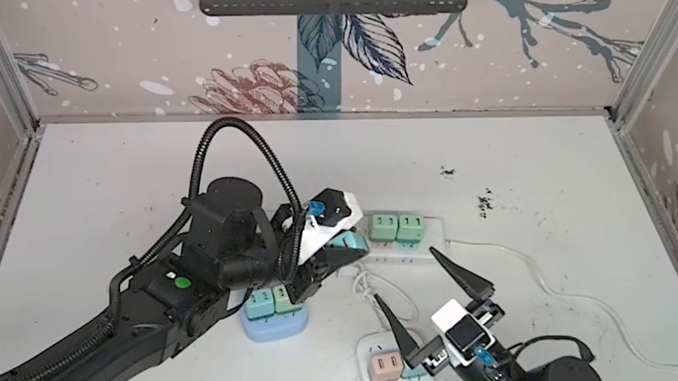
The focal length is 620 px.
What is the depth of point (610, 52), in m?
1.17
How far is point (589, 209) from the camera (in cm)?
108.2
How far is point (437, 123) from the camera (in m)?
1.25
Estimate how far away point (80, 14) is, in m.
1.10
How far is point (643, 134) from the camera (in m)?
1.25
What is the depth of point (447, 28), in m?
1.14
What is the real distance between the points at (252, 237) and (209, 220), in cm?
6.0
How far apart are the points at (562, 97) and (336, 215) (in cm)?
80.2
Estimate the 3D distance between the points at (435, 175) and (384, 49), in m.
0.26
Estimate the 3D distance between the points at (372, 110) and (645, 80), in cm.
52.0
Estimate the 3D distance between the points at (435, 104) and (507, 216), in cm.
28.9
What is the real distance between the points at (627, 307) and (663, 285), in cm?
8.7
